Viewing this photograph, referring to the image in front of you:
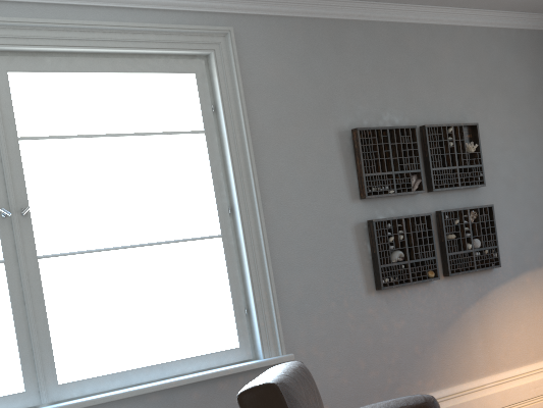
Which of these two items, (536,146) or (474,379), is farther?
(536,146)

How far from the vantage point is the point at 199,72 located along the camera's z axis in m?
4.93

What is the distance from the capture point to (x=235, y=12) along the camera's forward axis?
16.6ft

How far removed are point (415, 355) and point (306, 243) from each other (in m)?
1.00

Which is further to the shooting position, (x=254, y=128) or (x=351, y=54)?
(x=351, y=54)

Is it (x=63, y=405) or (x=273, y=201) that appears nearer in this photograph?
(x=63, y=405)

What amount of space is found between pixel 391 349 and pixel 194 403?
132 cm

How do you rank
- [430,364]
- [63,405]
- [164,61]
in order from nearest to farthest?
1. [63,405]
2. [164,61]
3. [430,364]

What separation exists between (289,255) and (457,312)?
1284mm

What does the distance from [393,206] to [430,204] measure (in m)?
0.30

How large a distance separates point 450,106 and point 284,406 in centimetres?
300

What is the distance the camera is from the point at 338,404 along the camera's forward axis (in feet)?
16.4

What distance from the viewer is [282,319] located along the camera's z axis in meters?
4.90

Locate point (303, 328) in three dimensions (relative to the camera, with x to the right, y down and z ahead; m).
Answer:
(0.17, 0.69, 4.97)

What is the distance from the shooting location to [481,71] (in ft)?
19.8

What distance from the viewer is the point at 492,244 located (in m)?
5.75

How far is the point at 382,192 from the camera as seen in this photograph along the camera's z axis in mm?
5346

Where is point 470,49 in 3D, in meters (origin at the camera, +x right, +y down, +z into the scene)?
(1.32, -1.03, 6.00)

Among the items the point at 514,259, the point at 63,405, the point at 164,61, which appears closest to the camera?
the point at 63,405

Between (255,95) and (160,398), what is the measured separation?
1716mm

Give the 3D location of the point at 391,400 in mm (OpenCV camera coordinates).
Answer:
(548, 898, 4061)

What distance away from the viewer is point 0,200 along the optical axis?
14.0ft

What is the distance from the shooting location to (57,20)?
14.7 feet
